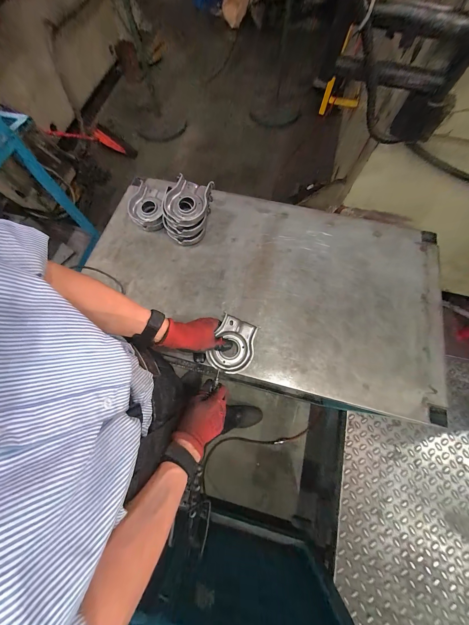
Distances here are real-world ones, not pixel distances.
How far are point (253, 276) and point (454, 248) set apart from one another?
73.4 centimetres

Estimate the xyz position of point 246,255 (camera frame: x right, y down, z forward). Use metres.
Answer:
(0.031, -0.153, 0.581)

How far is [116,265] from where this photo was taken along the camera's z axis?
563mm

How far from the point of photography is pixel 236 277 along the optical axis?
56.2 centimetres

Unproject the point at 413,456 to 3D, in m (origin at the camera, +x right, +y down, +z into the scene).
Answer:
(0.661, 0.531, 0.806)

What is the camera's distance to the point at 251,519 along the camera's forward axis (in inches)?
35.73

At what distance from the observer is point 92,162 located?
1.686 m

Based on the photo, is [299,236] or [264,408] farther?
[264,408]

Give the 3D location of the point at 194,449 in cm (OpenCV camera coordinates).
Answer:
(-6.8, 23.5, 37.4)

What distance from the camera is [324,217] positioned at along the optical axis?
63.3 centimetres

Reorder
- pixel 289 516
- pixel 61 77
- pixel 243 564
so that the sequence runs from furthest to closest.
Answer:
pixel 61 77 → pixel 289 516 → pixel 243 564

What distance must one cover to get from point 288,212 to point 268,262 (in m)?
0.173

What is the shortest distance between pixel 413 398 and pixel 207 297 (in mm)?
504

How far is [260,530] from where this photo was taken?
87.3cm

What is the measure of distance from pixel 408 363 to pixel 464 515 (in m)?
0.727

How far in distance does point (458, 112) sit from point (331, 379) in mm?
551

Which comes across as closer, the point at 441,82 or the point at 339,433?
the point at 441,82

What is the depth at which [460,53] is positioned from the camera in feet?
1.058

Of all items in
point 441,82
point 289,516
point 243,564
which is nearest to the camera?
point 441,82

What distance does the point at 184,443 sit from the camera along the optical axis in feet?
1.204

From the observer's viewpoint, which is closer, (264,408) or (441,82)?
(441,82)

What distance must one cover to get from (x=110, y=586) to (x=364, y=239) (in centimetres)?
78.3

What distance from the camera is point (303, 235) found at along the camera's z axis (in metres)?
0.611
